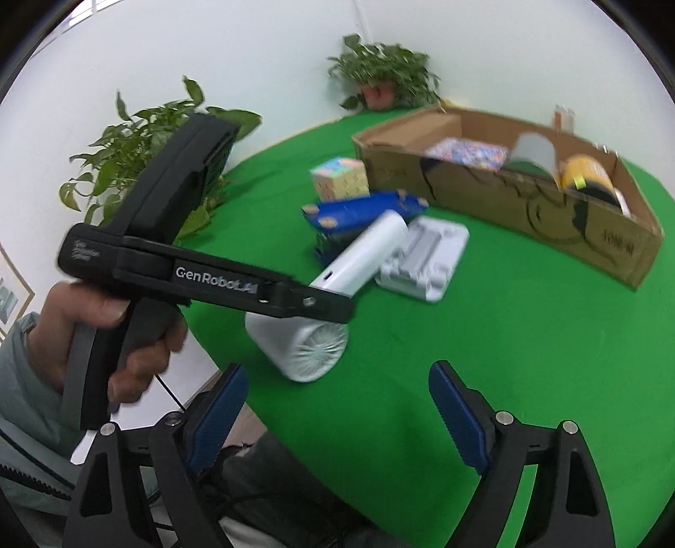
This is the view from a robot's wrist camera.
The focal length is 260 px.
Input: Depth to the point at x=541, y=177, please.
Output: 20.0 centimetres.
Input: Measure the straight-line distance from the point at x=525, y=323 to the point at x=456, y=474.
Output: 14.1 centimetres.
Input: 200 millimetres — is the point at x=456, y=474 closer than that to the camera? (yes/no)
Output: Yes.
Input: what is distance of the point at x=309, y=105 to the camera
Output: 84.0 centimetres.
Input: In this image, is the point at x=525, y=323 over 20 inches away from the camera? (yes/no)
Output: No.
